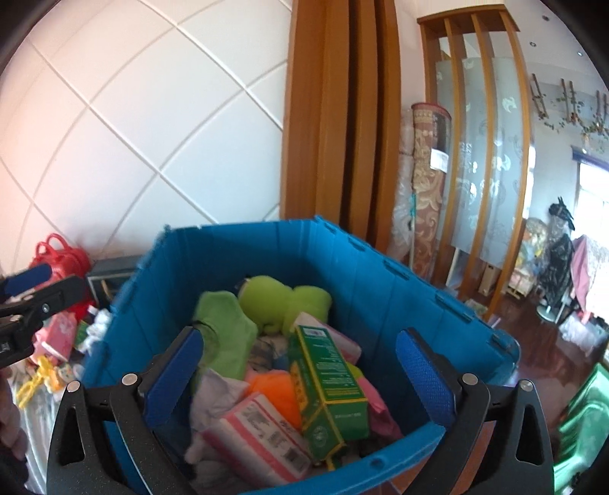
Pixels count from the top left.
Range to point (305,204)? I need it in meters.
Estimated at 0.798 m.
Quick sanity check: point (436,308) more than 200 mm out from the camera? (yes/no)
Yes
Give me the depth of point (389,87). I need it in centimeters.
69.3 cm.
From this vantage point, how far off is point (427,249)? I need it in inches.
It's about 40.5 in away.
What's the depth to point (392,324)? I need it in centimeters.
It's about 33.1 cm away.
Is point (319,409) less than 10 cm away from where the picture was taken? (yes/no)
No
